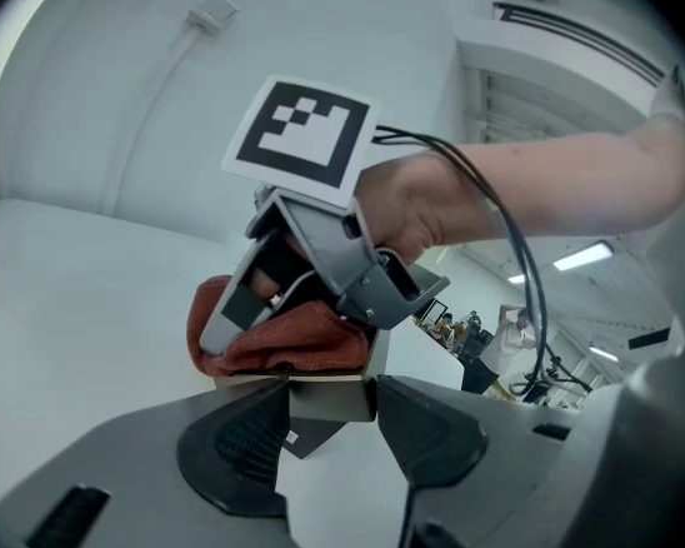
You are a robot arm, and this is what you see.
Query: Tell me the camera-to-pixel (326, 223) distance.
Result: 103 millimeters
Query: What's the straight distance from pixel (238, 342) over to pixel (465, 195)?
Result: 193 millimeters
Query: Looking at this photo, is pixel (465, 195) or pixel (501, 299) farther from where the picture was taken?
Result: pixel (501, 299)
